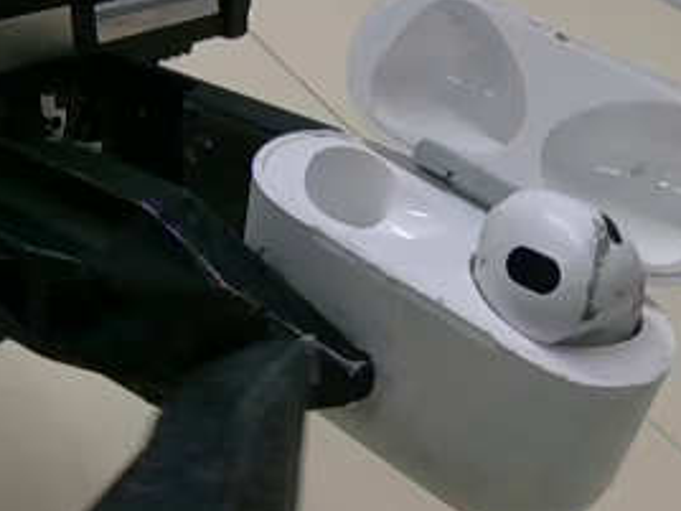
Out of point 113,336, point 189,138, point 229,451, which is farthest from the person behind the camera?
point 189,138

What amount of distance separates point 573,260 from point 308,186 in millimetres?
33

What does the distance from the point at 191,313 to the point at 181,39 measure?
0.081 metres

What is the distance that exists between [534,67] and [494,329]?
0.038 meters

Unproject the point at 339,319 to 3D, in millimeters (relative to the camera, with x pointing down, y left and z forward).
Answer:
(7, 0, 107)

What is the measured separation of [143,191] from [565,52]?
5.2 centimetres

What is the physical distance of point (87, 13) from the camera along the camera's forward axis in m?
0.153

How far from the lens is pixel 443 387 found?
10.1cm

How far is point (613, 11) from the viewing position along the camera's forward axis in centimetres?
77.2

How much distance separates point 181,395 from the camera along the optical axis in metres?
0.099

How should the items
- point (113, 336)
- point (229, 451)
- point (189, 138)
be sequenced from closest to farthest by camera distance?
point (229, 451) < point (113, 336) < point (189, 138)

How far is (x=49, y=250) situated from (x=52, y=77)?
0.158ft

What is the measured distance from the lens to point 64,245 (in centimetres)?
11.4

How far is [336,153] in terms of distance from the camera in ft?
0.372

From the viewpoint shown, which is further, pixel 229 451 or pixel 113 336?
pixel 113 336

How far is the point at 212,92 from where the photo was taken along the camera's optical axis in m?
0.152

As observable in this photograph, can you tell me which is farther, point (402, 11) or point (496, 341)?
point (402, 11)

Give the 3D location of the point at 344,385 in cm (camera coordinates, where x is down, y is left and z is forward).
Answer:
(1.4, -0.1, 10.4)

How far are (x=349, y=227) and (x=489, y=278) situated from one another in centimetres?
1.7

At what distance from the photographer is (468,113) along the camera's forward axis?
0.124m

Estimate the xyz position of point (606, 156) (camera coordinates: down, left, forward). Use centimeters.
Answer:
(-1.2, -3.1, 11.4)

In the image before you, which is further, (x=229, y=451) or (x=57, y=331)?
(x=57, y=331)

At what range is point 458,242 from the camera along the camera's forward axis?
10.7 cm
